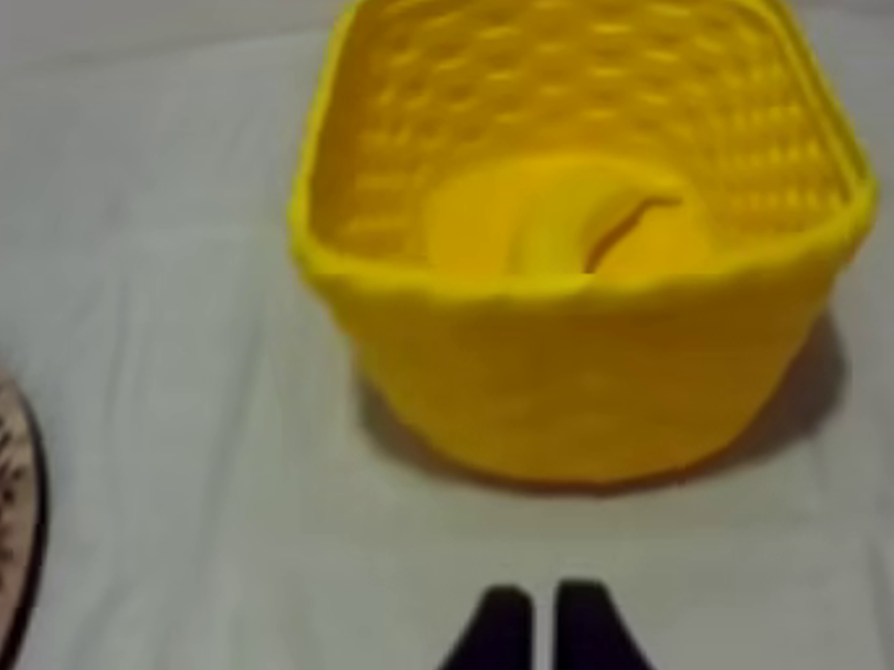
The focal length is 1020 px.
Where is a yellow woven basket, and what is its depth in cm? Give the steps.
Location: (577, 379)
Endpoints: (290, 218), (874, 218)
Apparent span = 874 - 290 = 584 px
Physical span: about 16.8 cm
Depth = focal length * physical span / apparent span = 1020 * 16.8 / 584 = 29.3 cm
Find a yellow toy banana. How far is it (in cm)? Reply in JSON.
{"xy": [551, 212], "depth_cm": 43.9}
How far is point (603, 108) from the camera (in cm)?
44.6
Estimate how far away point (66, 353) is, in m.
0.396
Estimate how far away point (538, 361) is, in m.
0.284
